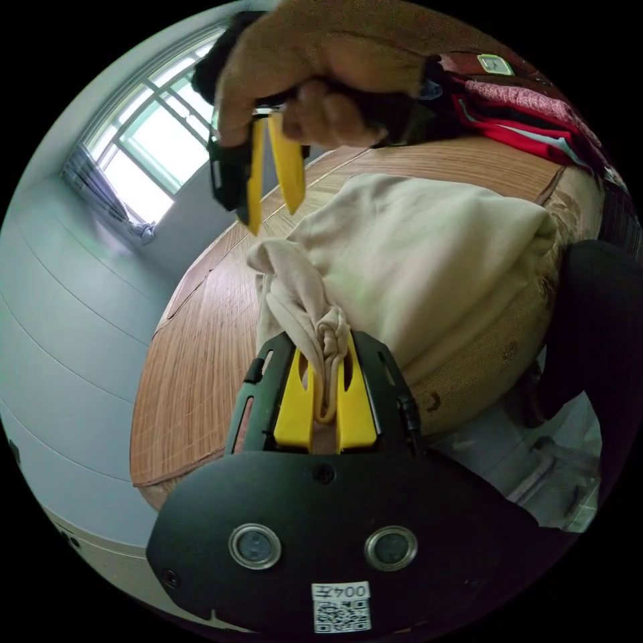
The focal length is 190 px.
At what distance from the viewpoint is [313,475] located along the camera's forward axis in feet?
0.15

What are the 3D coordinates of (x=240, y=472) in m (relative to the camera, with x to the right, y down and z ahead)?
(-0.025, 0.044, 0.044)

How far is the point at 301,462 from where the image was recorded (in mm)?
49

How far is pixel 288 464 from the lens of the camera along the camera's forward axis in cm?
4.8

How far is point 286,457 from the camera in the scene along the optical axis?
50 millimetres

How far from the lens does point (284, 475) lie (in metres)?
0.04

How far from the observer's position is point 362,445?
2.45 inches

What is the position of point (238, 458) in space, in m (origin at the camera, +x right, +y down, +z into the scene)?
(-0.027, 0.042, 0.048)

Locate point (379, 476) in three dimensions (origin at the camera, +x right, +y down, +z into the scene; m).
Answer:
(0.017, 0.045, 0.045)

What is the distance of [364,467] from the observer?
0.156ft

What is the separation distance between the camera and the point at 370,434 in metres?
0.06

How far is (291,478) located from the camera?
4.5 centimetres
